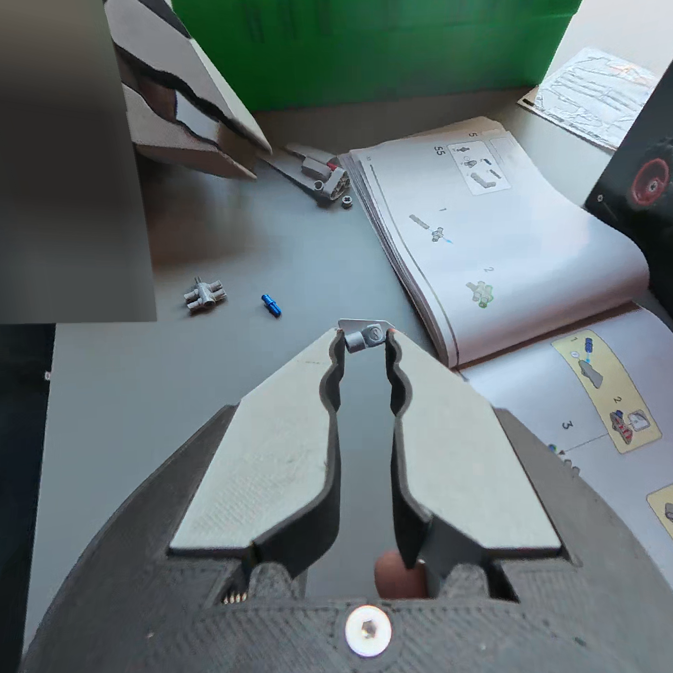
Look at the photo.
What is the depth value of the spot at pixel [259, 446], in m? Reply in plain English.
About 0.083 m.
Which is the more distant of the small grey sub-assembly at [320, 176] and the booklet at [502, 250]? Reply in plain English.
That's the small grey sub-assembly.
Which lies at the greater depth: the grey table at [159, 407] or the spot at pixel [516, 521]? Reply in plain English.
The grey table at [159, 407] is the more distant one.
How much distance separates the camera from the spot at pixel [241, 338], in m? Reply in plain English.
It's roughly 0.240 m from the lens.
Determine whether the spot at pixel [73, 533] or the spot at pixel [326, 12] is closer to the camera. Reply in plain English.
Closer: the spot at pixel [73, 533]
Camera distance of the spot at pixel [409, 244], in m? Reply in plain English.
Maybe 0.252 m.
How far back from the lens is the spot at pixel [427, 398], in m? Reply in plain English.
0.096 m.
